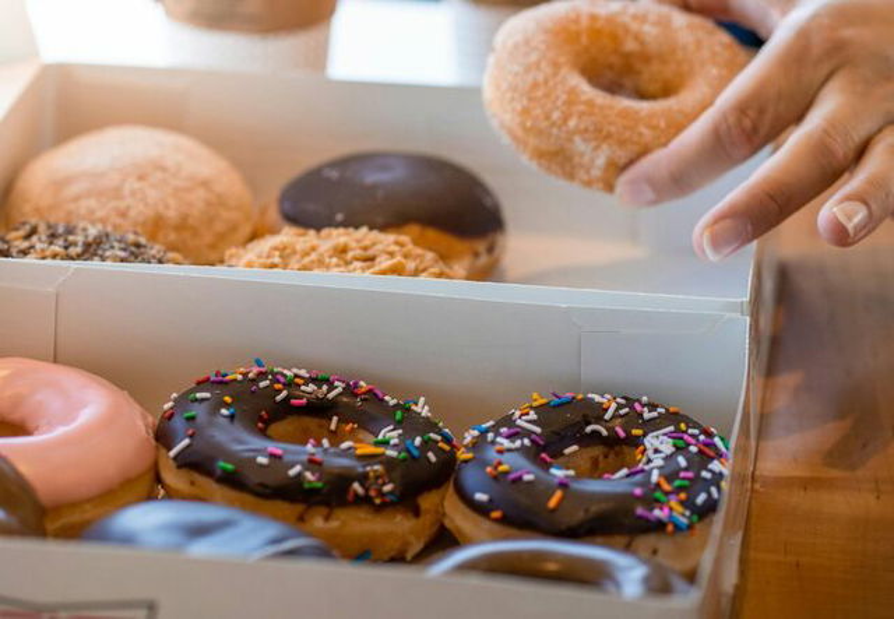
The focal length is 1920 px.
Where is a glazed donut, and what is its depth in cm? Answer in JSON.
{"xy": [310, 457], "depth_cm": 56.6}
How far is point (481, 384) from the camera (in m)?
0.622
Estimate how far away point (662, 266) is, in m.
0.810
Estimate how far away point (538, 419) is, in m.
0.592
